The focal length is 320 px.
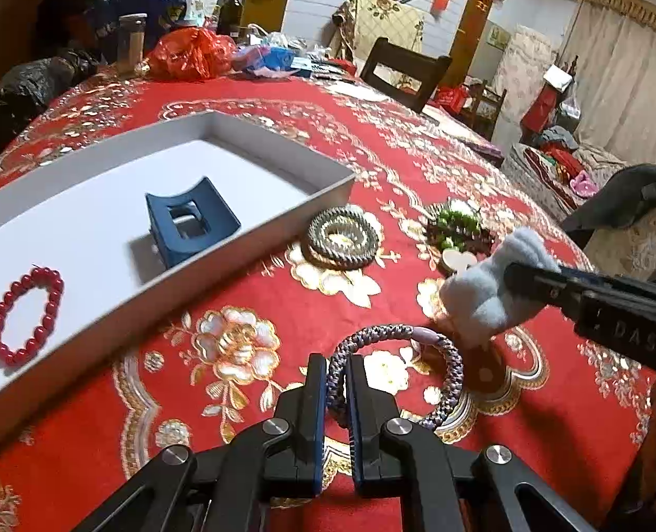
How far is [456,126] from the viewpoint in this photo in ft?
7.167

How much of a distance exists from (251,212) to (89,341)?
163 mm

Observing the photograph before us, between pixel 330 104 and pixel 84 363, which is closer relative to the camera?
pixel 84 363

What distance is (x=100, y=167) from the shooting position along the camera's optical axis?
25.7cm

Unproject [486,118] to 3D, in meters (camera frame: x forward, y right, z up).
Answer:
(2.963, 1.715, 1.644)

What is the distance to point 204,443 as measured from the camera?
122mm

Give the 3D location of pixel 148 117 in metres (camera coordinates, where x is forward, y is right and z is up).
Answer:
(0.396, -0.269, 0.229)

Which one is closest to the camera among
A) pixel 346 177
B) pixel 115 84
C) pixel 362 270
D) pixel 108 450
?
pixel 108 450

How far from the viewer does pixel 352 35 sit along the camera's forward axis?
7.640ft

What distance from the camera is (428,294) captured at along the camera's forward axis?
228 millimetres

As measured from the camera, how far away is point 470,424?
15.4cm

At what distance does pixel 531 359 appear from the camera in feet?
0.658

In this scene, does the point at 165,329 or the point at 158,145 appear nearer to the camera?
the point at 165,329

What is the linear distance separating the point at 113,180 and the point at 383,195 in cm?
27.2

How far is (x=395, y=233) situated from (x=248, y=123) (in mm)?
197

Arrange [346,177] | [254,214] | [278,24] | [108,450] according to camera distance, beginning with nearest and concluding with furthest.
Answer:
[108,450] → [254,214] → [346,177] → [278,24]

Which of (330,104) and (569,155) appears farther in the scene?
(569,155)

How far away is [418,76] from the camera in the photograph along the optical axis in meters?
0.809

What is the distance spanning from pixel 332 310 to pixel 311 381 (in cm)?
10.0

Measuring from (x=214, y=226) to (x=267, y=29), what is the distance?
2856 mm

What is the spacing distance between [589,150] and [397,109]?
300.4cm

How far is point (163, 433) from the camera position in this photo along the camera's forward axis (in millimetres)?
119

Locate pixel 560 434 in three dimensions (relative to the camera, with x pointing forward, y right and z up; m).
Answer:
(0.155, 0.159, -0.111)
